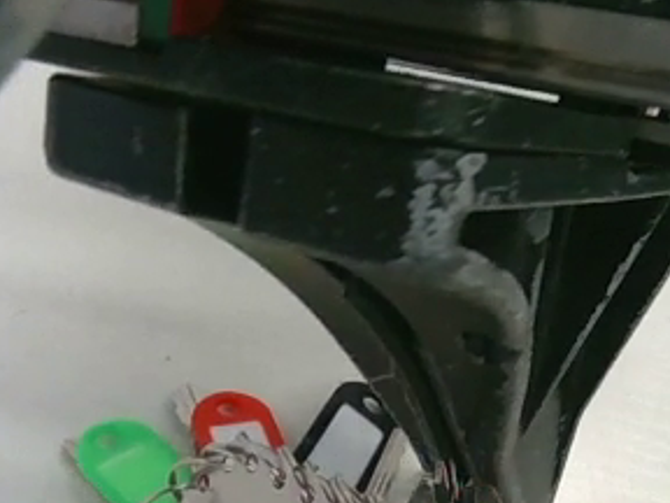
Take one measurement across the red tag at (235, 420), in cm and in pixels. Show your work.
True size ≈ 2.2 cm
Edges: (191, 420), (275, 420)
Apparent size = 275 − 191 = 84 px
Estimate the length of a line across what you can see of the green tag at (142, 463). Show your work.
True size ≈ 2.1 cm
Edges: (105, 497), (166, 443)
Apparent size = √((166 − 105)² + (497 − 443)²) = 81 px
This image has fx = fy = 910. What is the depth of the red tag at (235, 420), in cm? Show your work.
Distance from the camera = focal length × true size / apparent size = 910 × 2.2 / 84 = 23.8 cm
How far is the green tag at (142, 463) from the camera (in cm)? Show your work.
Distance from the camera = focal length × true size / apparent size = 910 × 2.1 / 81 = 23.6 cm
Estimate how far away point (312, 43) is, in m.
0.085
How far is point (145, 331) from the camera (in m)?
0.263
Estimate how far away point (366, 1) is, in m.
0.081
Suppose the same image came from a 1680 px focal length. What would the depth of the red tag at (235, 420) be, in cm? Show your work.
Distance from the camera = focal length × true size / apparent size = 1680 × 2.2 / 84 = 44.0 cm
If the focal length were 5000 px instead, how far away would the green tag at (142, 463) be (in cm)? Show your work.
Distance from the camera = focal length × true size / apparent size = 5000 × 2.1 / 81 = 129.6 cm
